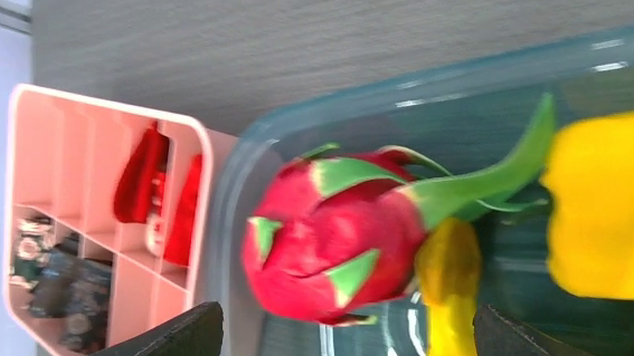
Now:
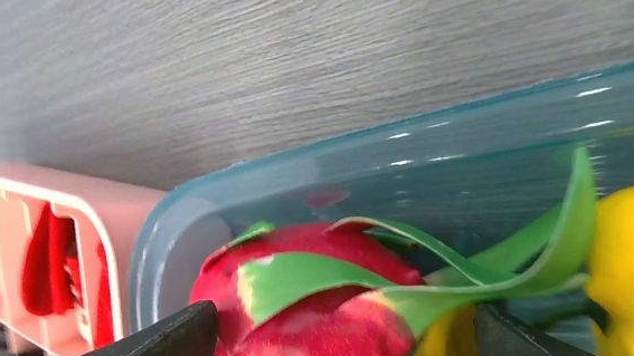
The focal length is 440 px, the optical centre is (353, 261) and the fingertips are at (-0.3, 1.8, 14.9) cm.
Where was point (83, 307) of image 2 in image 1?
[161, 216]
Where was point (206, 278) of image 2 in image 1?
[280, 181]
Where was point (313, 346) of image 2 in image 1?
[357, 220]
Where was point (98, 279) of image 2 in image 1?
[182, 190]
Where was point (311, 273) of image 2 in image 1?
[363, 170]
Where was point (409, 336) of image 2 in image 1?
[424, 228]
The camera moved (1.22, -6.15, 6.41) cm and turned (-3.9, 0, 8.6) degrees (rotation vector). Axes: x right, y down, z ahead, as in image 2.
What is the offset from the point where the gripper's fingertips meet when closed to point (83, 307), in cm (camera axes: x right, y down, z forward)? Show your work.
In image 1: (161, 216)
Lens distortion: small
With the camera's turn undone = (161, 216) rotated by (3.9, 0, -8.6) degrees = (153, 215)
Parallax in y = 215 - 307 = -92 px
Pixels from centre = 215 - 261 = -46 px
Depth = (focal length × move down - pixels from centre × move ahead) / parallax = (440 × (-6.15) - (-46) × 6.41) / (-92) = (-2706 - (-294.86)) / (-92) = -2411.14 / (-92) = 26.2 cm
Right of the camera ≈ -16.3 cm
Down from the camera ≈ 2.8 cm
Offset = (right, down, depth) - fingertips = (-16.3, 2.8, 26.2) - (-0.3, 1.8, 14.9) = (-16.0, 1.0, 11.3) cm
Between the fingers? no
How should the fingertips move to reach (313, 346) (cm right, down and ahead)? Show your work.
In image 1: (357, 220)
Lens distortion: small
With the camera's turn undone = (357, 220) rotated by (3.9, 0, -8.6) degrees = (349, 190)
Parallax in y = 190 - 346 = -156 px
Pixels from centre = 190 - 261 = -71 px
Depth = (focal length × move down - pixels from centre × move ahead) / parallax = (440 × (-6.15) - (-71) × 6.41) / (-156) = (-2706 - (-455.11)) / (-156) = -2250.89 / (-156) = 14.4 cm
Right of the camera = (x - centre x) × depth / focal length = (313 - 353) × 14.4 / 440 = -1.3 cm
Down from the camera = (y - centre y) × depth / focal length = (346 - 261) × 14.4 / 440 = 2.8 cm
Offset = (right, down, depth) - fingertips = (-1.3, 2.8, 14.4) - (-0.3, 1.8, 14.9) = (-1.0, 1.0, -0.5) cm
Between the fingers? yes
